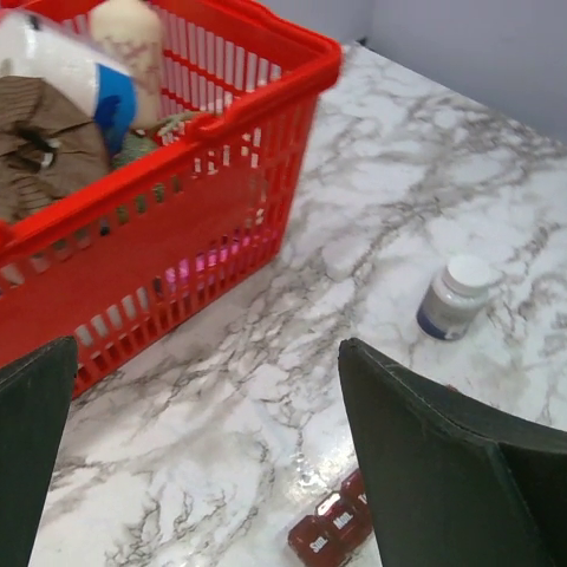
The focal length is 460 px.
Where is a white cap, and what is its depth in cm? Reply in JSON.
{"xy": [468, 277], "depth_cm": 40.7}
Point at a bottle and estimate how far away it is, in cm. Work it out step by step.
Position in the image: (455, 298)
Opposite edges: (428, 334), (482, 259)
Size in the image = √((482 - 428)² + (334 - 259)²) = 92 px
True size ≈ 9.1 cm
Distance = focal length · true size / size in the image = 460 · 9.1 / 92 = 45.5 cm
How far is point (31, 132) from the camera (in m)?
0.301
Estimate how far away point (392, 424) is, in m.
0.101
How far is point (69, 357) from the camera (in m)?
0.143
